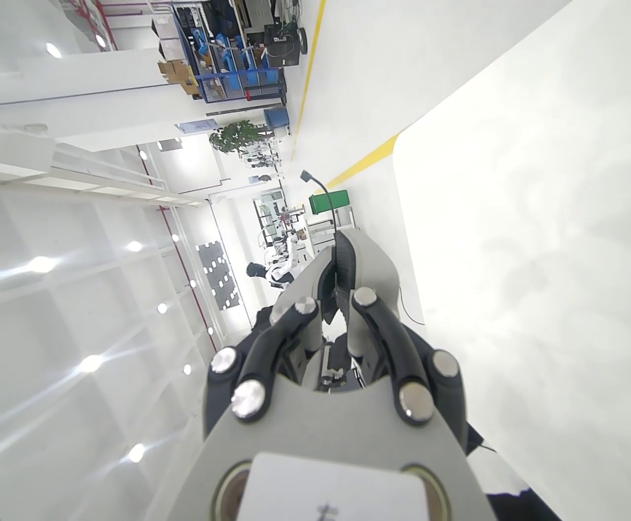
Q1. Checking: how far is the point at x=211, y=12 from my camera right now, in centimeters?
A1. 313.5

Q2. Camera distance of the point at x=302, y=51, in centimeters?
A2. 285.3

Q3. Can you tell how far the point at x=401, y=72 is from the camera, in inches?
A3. 51.6

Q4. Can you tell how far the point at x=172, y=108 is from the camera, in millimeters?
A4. 3931

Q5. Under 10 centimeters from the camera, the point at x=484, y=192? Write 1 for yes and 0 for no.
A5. 0

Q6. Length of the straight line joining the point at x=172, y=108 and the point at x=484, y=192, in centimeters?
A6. 532.6

